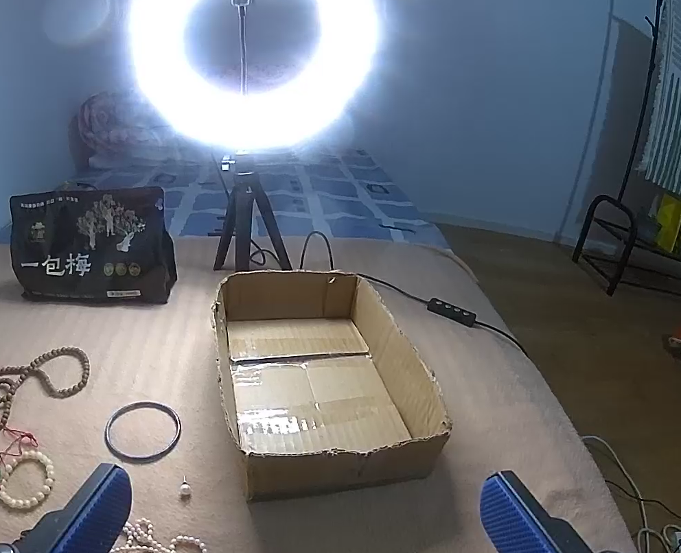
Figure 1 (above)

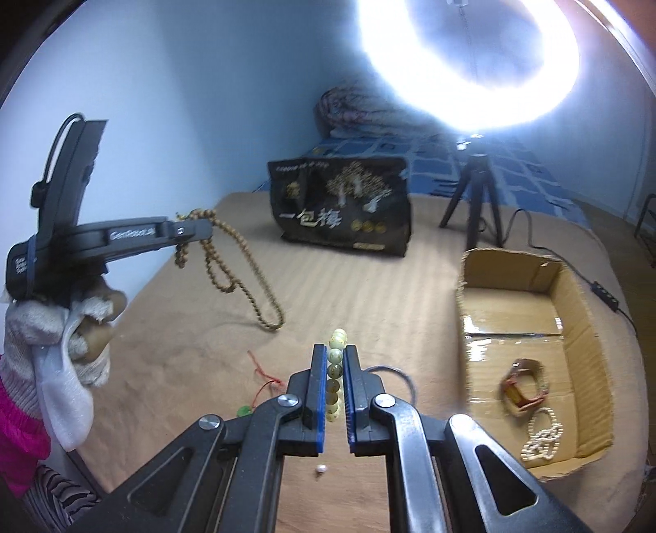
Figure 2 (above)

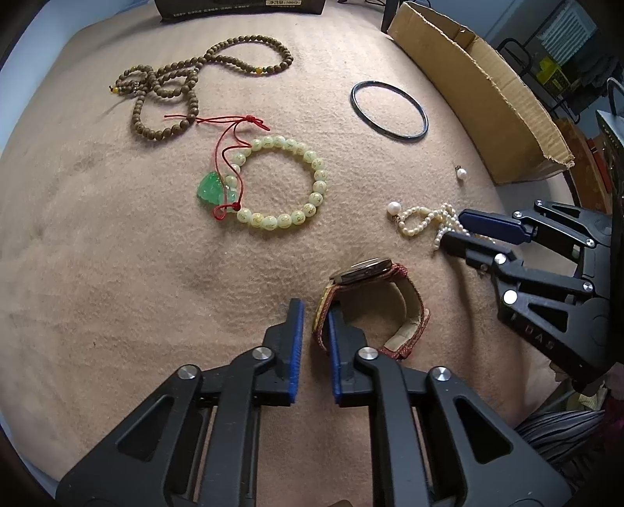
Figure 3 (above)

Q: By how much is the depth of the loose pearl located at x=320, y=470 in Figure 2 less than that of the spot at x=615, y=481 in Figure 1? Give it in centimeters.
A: 54.2 centimeters
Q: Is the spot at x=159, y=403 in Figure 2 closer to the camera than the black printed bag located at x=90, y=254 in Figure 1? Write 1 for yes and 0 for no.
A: 1
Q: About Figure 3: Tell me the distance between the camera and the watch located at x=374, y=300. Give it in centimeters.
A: 12.9 centimeters
